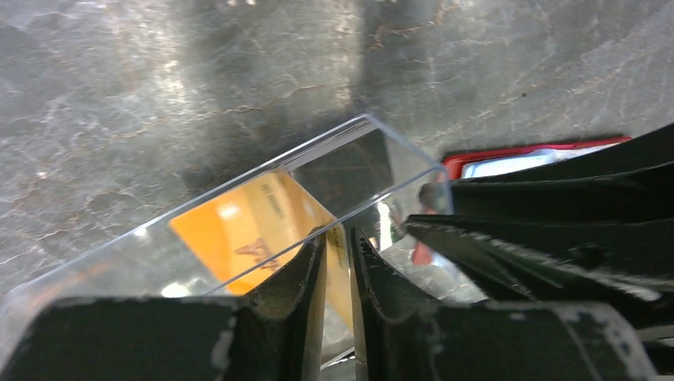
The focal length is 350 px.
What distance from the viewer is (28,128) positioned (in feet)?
0.465

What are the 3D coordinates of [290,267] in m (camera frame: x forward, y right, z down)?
(0.099, -0.015, 0.021)

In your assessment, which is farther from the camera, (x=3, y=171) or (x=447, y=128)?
(x=447, y=128)

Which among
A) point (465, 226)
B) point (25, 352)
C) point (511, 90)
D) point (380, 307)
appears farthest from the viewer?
point (511, 90)

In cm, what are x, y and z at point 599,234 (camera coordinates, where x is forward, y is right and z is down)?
(10.7, 8.1, 1.3)

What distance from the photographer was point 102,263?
0.190m

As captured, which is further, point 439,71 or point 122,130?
point 439,71

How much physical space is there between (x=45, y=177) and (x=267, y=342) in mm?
171

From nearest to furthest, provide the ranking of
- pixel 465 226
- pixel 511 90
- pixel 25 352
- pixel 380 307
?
pixel 25 352 < pixel 380 307 < pixel 465 226 < pixel 511 90

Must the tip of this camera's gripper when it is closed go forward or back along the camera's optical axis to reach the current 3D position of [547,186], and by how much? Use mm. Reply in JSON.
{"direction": "back", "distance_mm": 19}

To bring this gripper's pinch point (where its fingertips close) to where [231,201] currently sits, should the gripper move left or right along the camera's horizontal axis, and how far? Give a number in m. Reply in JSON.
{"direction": "left", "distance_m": 0.055}

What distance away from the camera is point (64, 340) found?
31mm

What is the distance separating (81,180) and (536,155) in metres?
0.260

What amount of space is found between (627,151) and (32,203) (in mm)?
249

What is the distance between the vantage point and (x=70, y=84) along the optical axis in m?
0.136

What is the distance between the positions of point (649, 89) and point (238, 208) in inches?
10.95

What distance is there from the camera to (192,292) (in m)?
0.214

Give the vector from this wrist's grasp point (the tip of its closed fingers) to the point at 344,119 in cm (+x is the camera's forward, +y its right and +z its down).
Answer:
(3.1, 0.3, -5.6)

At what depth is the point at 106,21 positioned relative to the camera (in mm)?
127

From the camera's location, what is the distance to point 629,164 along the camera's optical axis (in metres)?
0.114

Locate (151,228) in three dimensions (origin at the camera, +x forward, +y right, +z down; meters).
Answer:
(0.187, -0.104, 0.020)

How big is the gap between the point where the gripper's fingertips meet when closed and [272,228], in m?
0.041

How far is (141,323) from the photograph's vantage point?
3.2 cm

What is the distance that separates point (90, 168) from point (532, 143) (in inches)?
10.12

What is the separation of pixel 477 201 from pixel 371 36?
0.293ft

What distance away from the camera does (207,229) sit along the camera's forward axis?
0.179m

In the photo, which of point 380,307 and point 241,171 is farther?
point 241,171
